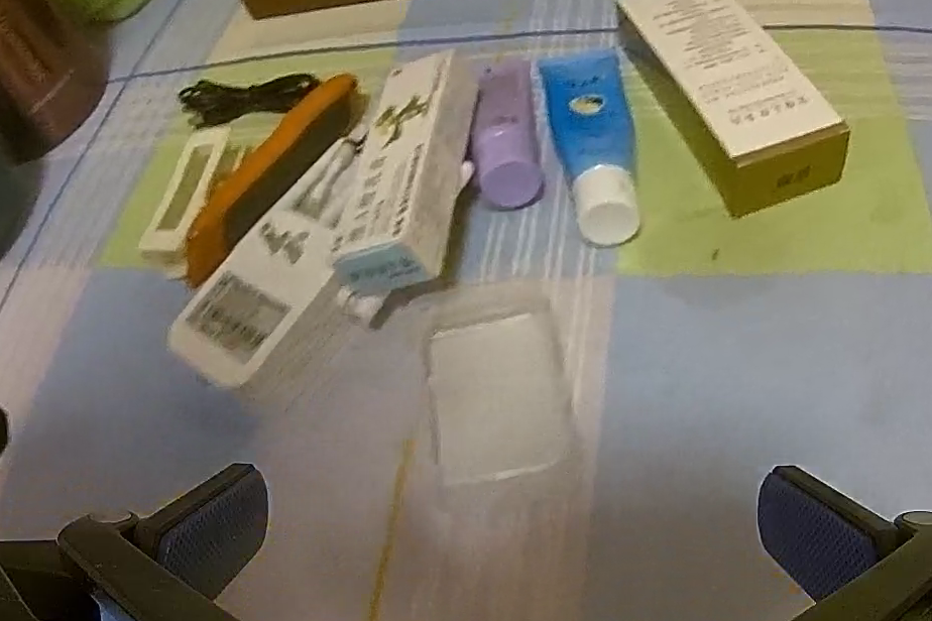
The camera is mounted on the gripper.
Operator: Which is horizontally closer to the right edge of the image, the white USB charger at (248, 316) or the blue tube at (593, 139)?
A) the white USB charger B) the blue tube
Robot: B)
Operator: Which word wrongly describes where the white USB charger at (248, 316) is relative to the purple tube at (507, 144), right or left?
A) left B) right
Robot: B)
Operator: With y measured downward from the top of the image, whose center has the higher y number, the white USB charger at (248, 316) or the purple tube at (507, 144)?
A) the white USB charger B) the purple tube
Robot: A)
